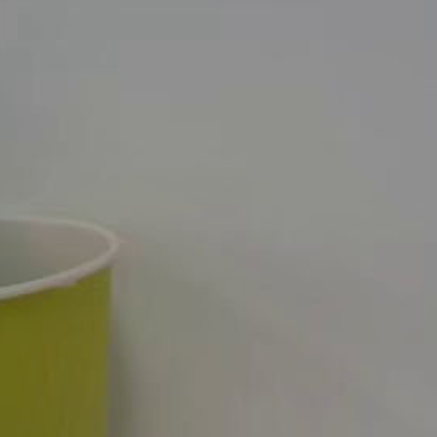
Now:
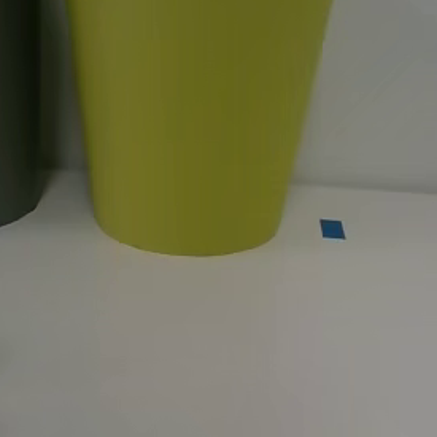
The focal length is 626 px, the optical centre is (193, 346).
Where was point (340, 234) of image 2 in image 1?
out of view
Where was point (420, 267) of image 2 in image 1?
out of view
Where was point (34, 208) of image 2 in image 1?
out of view
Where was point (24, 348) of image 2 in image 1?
out of view
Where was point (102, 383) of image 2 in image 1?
out of view
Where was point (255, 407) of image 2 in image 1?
out of view
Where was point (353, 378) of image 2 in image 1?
out of view
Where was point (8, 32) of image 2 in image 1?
out of view
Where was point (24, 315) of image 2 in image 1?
out of view
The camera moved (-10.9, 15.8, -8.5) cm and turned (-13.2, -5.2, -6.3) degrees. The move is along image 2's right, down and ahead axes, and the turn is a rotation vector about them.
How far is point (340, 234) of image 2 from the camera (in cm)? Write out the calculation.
Same point in image 1: out of view, so can't triangulate
Depth by eye ≈ 51.8 cm
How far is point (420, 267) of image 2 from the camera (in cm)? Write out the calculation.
Same point in image 1: out of view, so can't triangulate
Depth by eye ≈ 47.7 cm
